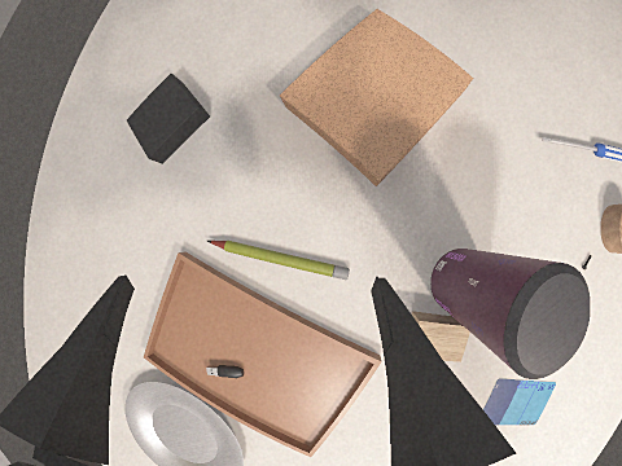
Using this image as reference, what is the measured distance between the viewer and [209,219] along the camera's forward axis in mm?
251

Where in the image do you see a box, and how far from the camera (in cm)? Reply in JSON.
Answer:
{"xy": [376, 93], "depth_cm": 20.4}

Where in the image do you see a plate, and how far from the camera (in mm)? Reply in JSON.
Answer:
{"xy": [179, 427], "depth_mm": 255}

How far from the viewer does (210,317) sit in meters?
0.248

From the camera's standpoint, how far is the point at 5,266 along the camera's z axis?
1214mm

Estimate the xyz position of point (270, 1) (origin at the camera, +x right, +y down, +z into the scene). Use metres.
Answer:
(-0.039, -0.251, 0.244)

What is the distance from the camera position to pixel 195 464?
0.252m

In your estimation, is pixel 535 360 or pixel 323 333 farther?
pixel 323 333

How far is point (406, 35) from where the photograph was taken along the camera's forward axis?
0.654ft

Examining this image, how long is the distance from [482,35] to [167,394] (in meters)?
0.494

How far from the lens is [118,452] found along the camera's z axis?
278mm

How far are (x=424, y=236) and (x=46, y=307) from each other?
0.497m

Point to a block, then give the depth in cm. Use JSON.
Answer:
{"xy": [443, 334], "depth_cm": 19.6}

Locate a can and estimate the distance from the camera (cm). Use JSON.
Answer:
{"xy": [516, 306], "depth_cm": 9.5}

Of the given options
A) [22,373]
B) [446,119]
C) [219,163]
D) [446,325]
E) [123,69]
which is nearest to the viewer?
[446,325]

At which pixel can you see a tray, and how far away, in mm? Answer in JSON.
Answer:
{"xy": [270, 354], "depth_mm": 241}

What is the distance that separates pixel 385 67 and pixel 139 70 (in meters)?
0.277

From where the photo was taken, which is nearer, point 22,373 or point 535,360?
point 535,360

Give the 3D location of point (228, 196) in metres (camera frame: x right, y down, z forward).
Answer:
(-0.072, -0.033, 0.249)

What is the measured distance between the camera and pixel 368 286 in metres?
0.232

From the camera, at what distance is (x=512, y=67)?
0.690 ft

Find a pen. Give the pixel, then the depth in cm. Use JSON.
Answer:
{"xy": [284, 259], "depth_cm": 23.2}

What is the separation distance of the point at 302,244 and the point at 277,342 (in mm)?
88
